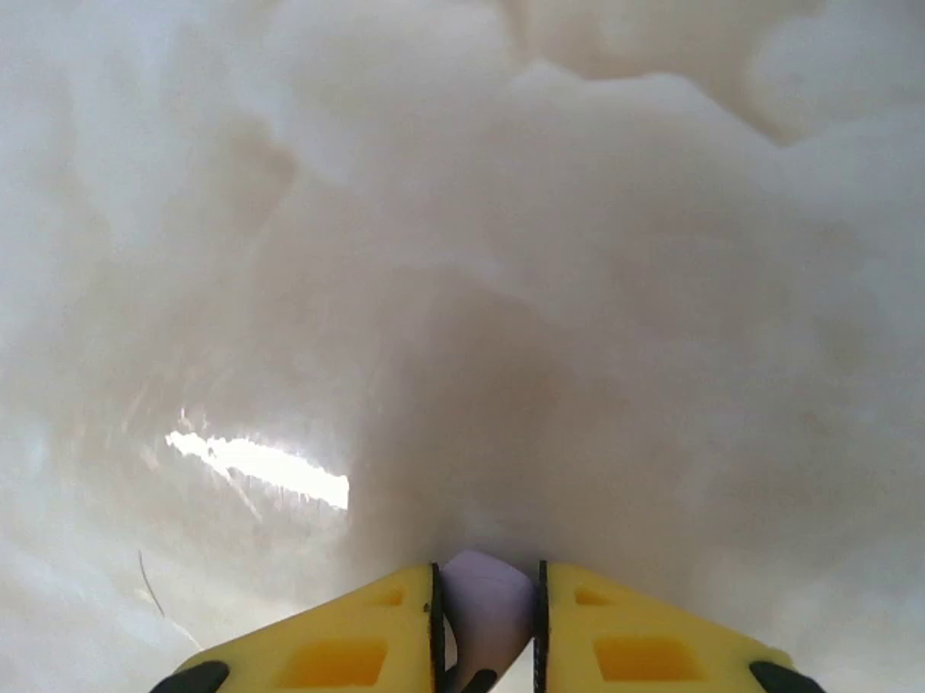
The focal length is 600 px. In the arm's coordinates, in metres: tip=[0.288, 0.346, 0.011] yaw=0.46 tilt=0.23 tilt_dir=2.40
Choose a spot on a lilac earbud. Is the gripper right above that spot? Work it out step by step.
Lilac earbud: pixel (486, 617)
Going straight down, the gripper lands at: (492, 598)
Error right in the picture ≈ 0.000 m
Error up in the picture ≈ 0.001 m
Picture right, in the arm's axes = (cos(yaw), sin(yaw)) = (cos(0.46), sin(0.46)) = (0.896, 0.444)
Picture up, in the arm's axes = (-sin(yaw), cos(yaw)) = (-0.444, 0.896)
Move = error right · picture right + error up · picture up = 0.000 · (0.896, 0.444) + 0.001 · (-0.444, 0.896) = (0.000, 0.001) m
Target = tip + move = (0.288, 0.346) + (0.000, 0.001) = (0.288, 0.347) m
Length of the move = √(0.000² + 0.001²) = 0.001 m
Lined up (within 0.02 m)? 0.001 < 0.02, so yes
